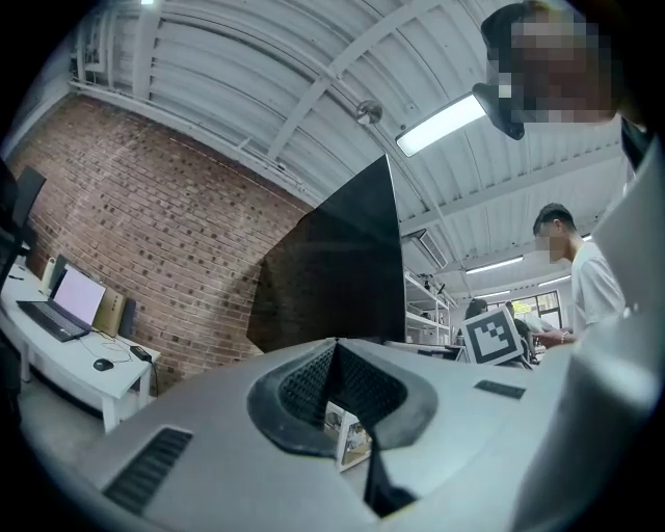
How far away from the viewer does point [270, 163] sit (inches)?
Point [270, 163] appears at a camera distance of 57 inches.
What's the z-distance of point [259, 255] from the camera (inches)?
Point [259, 255] lies at roughly 51 inches from the camera.
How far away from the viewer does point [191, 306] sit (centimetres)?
In this image, the depth of point [191, 306] is roughly 87 centimetres.
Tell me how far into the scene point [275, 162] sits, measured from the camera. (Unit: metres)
Point [275, 162] has a depth from the camera of 1.48 metres.
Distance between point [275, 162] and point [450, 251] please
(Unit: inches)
The distance separating point [275, 162] and point [450, 251] is roughly 129 inches.
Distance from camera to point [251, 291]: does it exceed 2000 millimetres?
nope
